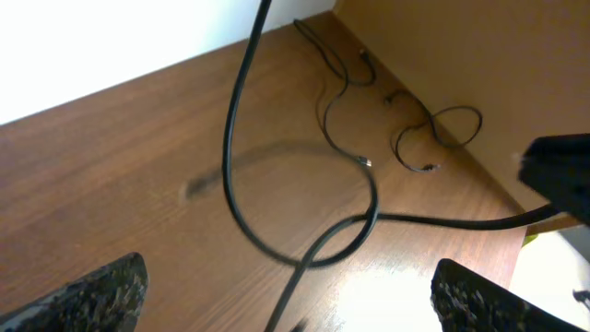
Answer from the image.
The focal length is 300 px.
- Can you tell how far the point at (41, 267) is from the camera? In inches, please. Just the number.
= 14.3
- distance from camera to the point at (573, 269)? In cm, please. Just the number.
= 204.6
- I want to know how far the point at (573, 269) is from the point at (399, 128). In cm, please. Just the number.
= 224.7
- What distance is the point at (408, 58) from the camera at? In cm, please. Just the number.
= 81.9
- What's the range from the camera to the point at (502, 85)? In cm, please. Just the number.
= 70.1
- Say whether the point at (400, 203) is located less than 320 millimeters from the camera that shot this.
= no
